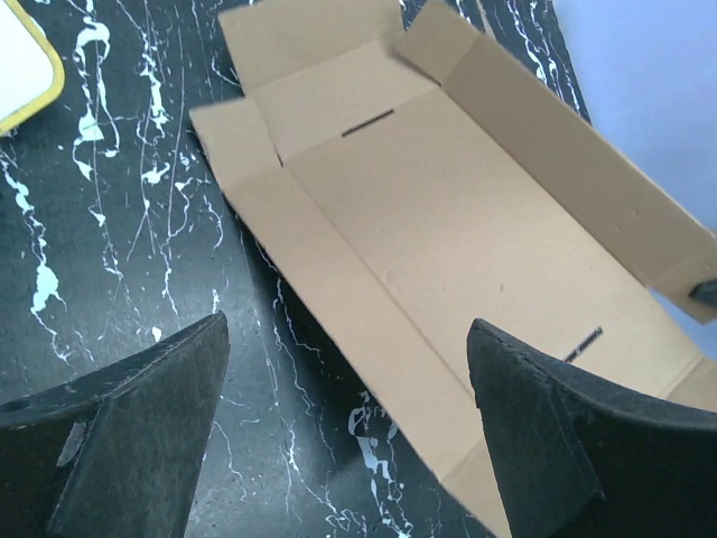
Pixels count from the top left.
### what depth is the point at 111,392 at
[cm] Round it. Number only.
8

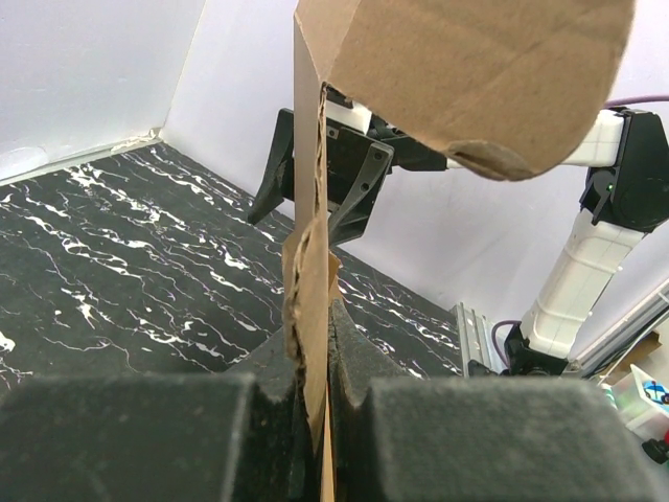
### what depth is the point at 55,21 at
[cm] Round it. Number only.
51

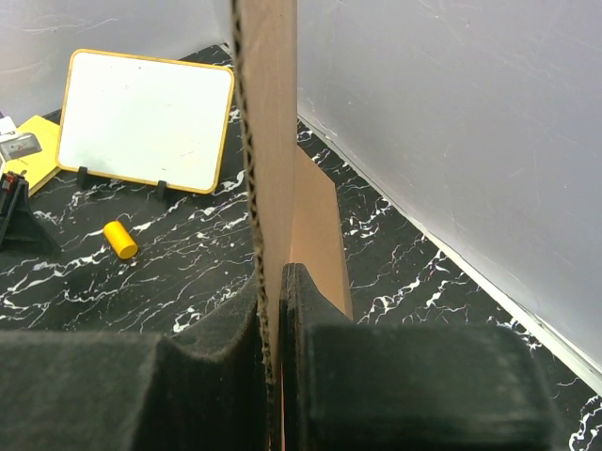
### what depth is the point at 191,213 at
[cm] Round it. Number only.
62

